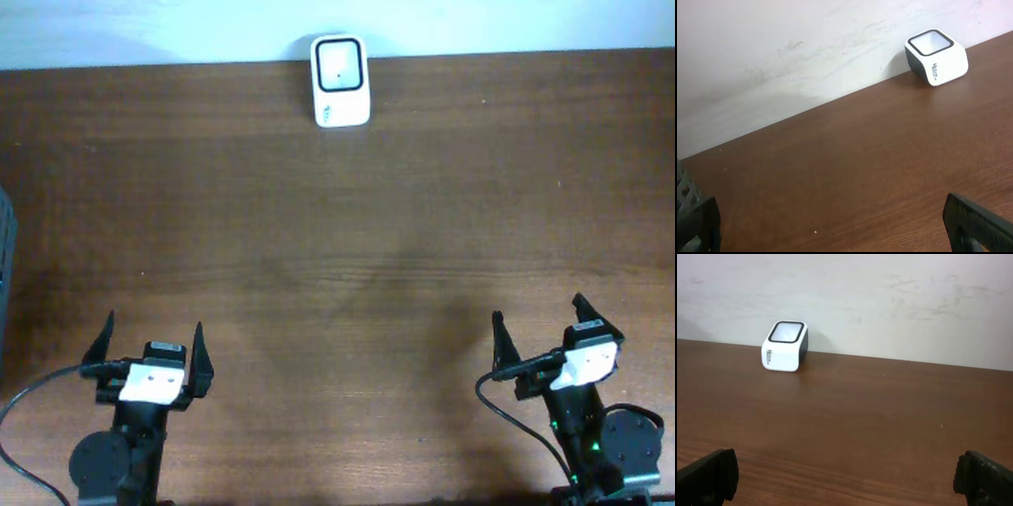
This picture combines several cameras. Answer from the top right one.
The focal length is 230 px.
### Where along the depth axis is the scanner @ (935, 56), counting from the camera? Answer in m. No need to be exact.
0.48 m.

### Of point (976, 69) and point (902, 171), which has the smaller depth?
Point (902, 171).

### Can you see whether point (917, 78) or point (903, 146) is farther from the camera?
Point (917, 78).

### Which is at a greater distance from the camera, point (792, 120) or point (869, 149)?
Point (792, 120).

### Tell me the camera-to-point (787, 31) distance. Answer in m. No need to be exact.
0.54 m.

